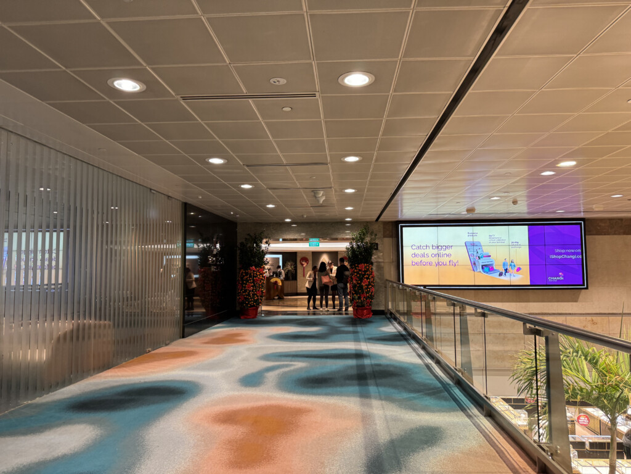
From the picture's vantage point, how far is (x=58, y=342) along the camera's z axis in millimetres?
5074

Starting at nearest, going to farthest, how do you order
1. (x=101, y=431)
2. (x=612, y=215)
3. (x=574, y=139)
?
(x=101, y=431) < (x=574, y=139) < (x=612, y=215)

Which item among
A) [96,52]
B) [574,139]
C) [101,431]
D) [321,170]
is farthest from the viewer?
[321,170]

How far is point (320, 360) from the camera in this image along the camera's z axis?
6504mm

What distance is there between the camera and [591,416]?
241cm

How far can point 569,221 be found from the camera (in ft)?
41.3

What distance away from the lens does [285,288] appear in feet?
65.2

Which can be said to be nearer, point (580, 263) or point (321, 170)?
point (321, 170)

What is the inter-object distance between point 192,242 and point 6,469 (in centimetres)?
632

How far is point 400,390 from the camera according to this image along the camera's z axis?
4918 millimetres

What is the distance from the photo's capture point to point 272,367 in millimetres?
6098

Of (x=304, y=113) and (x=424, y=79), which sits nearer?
(x=424, y=79)

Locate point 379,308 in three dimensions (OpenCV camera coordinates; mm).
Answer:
(1882, 2100, 12820)

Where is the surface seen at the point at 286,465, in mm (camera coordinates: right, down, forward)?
(-205, 1634, 3109)

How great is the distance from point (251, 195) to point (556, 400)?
6.49 metres

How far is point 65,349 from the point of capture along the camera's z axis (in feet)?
17.0

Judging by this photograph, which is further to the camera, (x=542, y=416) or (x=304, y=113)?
(x=304, y=113)

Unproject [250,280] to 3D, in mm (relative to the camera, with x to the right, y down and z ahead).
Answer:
(-1780, 1190, 11898)

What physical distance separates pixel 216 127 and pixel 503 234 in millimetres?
10689

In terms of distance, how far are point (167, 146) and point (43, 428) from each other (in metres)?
3.07

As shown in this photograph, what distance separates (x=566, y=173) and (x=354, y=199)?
12.5 feet

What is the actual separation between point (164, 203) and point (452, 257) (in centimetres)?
847

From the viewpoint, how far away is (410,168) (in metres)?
6.35
